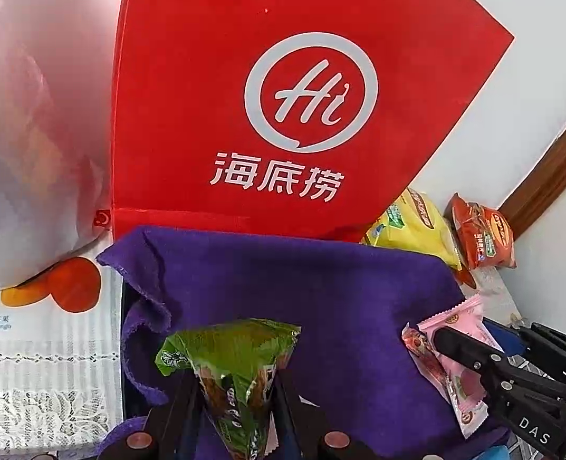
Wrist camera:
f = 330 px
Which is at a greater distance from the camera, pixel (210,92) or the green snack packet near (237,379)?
Pixel (210,92).
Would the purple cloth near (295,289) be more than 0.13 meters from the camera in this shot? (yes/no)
Yes.
